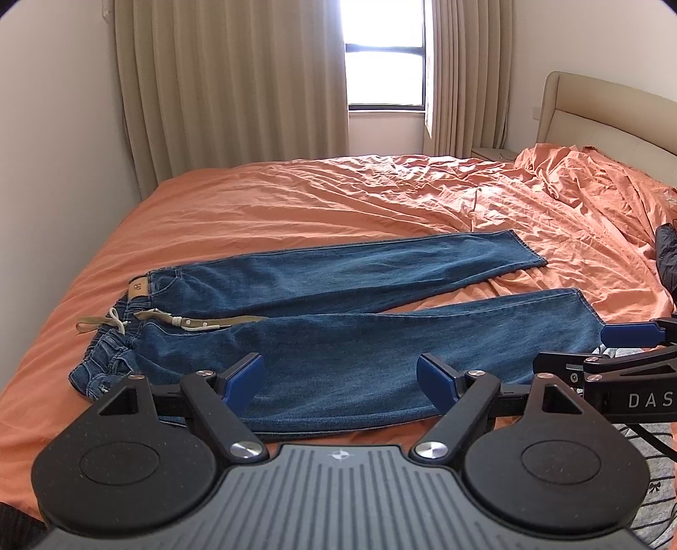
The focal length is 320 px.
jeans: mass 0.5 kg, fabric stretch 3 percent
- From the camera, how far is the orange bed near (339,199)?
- Approximately 95.8 cm
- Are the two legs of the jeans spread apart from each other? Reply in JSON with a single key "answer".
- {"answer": "yes"}
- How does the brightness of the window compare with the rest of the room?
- The window is overexposed to nearly pure white, while the rest of the room is clearly visible.
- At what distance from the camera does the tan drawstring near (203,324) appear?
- Approximately 51.0 cm
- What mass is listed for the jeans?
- 0.5 kg
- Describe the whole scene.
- A pair of blue jeans lies flat on a bed covered with a wrinkled orange sheet in a bedroom. Beige curtains hang beside a bright window at the back, and a padded beige headboard is on the right. Dark grey and black robotic gripper parts with blue pads fill the bottom of the view.
